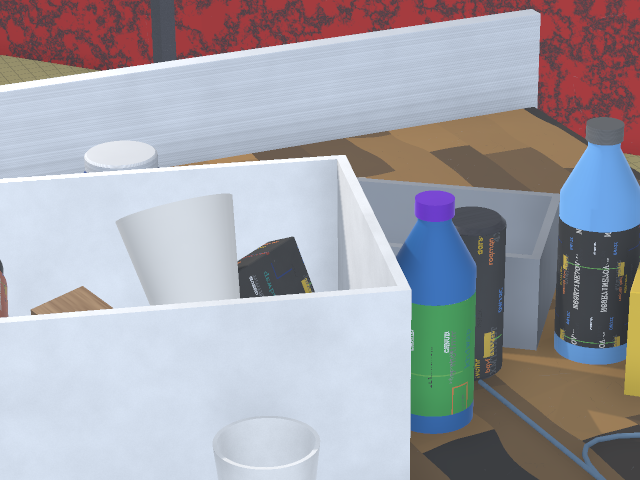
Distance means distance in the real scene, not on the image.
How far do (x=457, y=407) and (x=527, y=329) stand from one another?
0.15 metres

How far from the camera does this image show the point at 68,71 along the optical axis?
16.657 ft

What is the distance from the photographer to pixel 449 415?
4.825ft

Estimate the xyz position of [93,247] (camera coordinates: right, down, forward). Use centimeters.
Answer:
(-18.1, 0.6, 153.6)

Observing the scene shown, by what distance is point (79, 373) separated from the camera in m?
1.30

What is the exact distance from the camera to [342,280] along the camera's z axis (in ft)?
5.12

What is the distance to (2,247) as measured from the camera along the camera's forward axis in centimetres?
152.4

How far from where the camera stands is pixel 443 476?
1416 mm

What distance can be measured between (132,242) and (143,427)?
0.481 ft

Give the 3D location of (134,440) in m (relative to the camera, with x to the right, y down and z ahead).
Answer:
(-0.128, 0.138, 1.325)

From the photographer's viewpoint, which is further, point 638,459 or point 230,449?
point 638,459

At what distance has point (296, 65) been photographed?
2024 millimetres

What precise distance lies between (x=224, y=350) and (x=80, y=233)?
26.6cm

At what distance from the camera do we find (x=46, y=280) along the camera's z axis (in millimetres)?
1541

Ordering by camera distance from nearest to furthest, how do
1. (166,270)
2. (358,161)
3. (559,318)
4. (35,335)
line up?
(35,335), (166,270), (559,318), (358,161)

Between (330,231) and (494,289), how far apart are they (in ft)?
0.47

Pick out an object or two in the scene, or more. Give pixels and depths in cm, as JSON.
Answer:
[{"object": "cup", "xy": [184, 250], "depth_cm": 137.8}]

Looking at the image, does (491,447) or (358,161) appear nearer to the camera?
(491,447)
